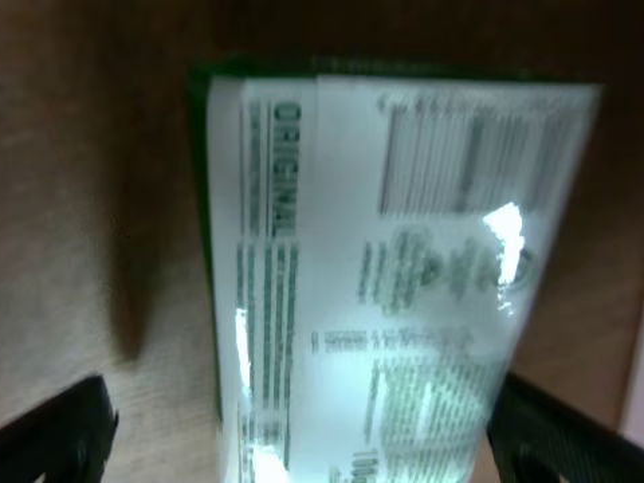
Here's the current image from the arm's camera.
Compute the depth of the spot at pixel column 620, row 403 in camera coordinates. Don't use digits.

thirteen centimetres

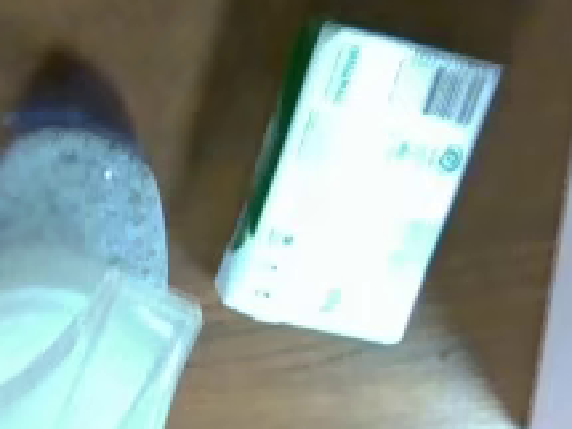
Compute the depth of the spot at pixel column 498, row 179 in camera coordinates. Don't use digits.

thirty centimetres

